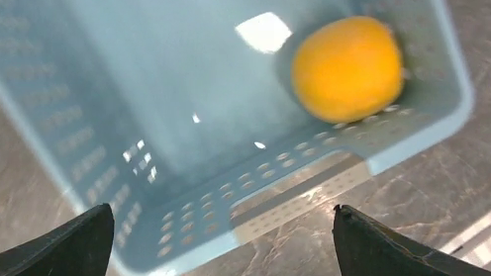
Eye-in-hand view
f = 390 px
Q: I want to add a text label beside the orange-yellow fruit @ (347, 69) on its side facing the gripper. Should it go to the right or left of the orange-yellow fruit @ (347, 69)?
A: left
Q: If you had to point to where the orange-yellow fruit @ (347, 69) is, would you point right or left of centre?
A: right
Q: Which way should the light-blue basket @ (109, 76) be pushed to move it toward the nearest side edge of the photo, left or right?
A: left
